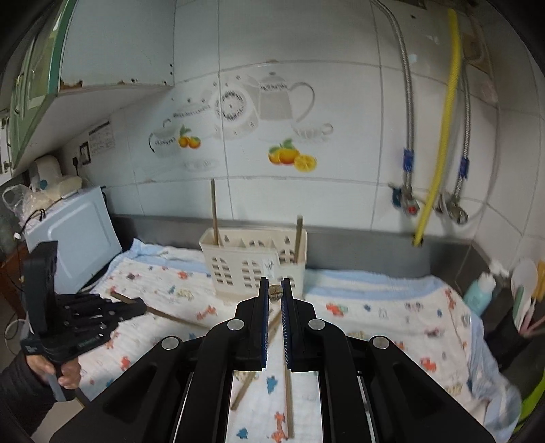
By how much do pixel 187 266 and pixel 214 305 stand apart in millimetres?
167

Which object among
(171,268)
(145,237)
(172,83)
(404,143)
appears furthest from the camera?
(145,237)

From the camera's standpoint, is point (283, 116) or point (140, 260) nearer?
point (283, 116)

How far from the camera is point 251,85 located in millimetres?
348

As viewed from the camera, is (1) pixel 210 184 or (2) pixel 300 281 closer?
(2) pixel 300 281

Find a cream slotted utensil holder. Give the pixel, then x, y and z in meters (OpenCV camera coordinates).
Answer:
(252, 269), at (-0.035, 0.068, 0.374)

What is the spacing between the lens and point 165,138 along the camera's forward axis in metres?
0.45

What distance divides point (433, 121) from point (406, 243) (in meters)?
0.28

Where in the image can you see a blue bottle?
(480, 290)

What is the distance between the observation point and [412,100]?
0.827 ft

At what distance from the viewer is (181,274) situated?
0.51 metres

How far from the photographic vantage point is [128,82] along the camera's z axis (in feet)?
0.81

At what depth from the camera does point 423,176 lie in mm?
347

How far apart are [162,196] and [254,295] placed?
382 mm

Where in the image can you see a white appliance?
(78, 239)

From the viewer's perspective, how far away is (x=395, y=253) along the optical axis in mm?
427

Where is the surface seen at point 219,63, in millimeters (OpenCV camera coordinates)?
(-111, -359, 332)

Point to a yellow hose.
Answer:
(444, 136)

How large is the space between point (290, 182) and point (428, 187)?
312 mm

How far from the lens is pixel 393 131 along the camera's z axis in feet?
1.07

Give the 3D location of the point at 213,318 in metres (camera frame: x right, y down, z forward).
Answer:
(-0.120, 0.176, 0.390)
